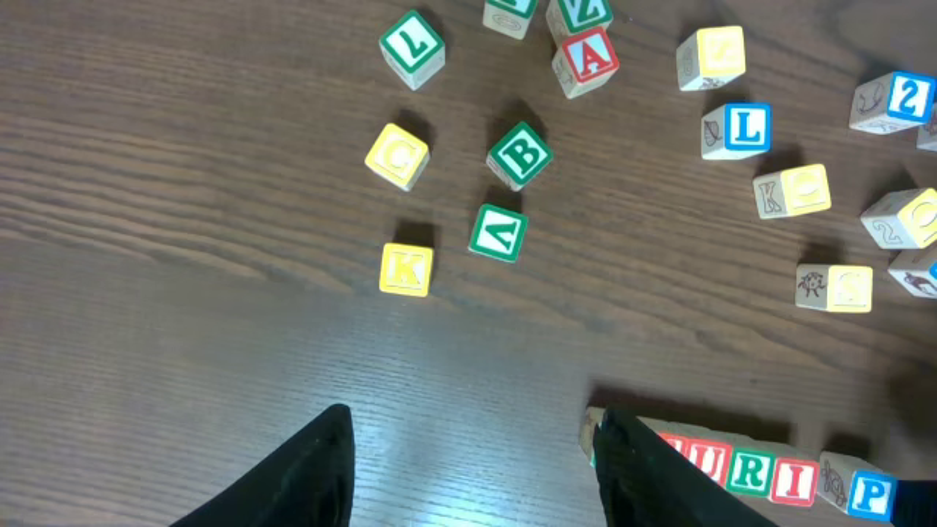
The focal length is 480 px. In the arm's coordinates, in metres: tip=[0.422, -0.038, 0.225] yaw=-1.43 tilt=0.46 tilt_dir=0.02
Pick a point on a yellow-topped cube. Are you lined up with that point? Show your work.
Yellow-topped cube: pixel (398, 155)
Where the gripper would land: (449, 313)
Offset right in the picture ~ -0.032 m
Offset up in the picture ~ 0.101 m
Picture right, in the arm's axes = (cos(yaw), sin(yaw)) = (cos(-1.43), sin(-1.43)) = (0.140, -0.990)
Picture up, in the arm's axes = (-sin(yaw), cos(yaw)) = (0.990, 0.140)
Move = offset right * picture right + offset up * picture up = -0.032 * (0.140, -0.990) + 0.101 * (0.990, 0.140) = (0.096, 0.046) m
New position = tip + move = (0.422, -0.038) + (0.096, 0.046) = (0.518, 0.008) m
Length of the move = sqrt(0.096**2 + 0.046**2) = 0.106 m
Lined up (within 0.02 m)? 0.106 >= 0.02, so no
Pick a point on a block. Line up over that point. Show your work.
Block: pixel (412, 43)
Where the gripper would land: (449, 313)
Offset right in the picture ~ -0.025 m
Offset up in the picture ~ 0.170 m
Picture right, in the arm's axes = (cos(yaw), sin(yaw)) = (cos(-1.43), sin(-1.43)) = (0.140, -0.990)
Picture up, in the arm's axes = (-sin(yaw), cos(yaw)) = (0.990, 0.140)
Move = offset right * picture right + offset up * picture up = -0.025 * (0.140, -0.990) + 0.170 * (0.990, 0.140) = (0.165, 0.049) m
New position = tip + move = (0.422, -0.038) + (0.165, 0.049) = (0.587, 0.011) m
Length of the move = sqrt(0.165**2 + 0.049**2) = 0.172 m
Lined up already (within 0.02 m)? 0.172 >= 0.02, so no
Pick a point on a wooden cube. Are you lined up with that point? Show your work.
Wooden cube: pixel (710, 51)
Where the gripper would land: (449, 313)
Offset right in the picture ~ 0.162 m
Offset up in the picture ~ 0.170 m
Picture right, in the arm's axes = (cos(yaw), sin(yaw)) = (cos(-1.43), sin(-1.43)) = (0.140, -0.990)
Picture up, in the arm's axes = (-sin(yaw), cos(yaw)) = (0.990, 0.140)
Move = offset right * picture right + offset up * picture up = 0.162 * (0.140, -0.990) + 0.170 * (0.990, 0.140) = (0.191, -0.137) m
New position = tip + move = (0.422, -0.038) + (0.191, -0.137) = (0.613, -0.175) m
Length of the move = sqrt(0.191**2 + (-0.137)**2) = 0.235 m
Lined up (within 0.02 m)? 0.235 >= 0.02, so no
